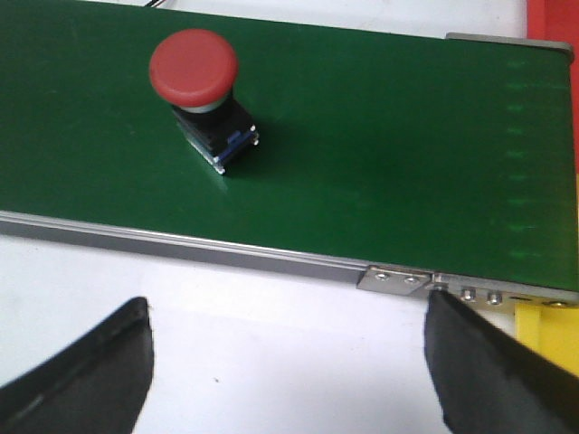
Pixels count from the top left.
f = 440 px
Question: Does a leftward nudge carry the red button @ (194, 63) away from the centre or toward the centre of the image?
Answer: Away from the centre

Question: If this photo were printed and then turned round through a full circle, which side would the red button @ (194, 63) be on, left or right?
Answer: Left

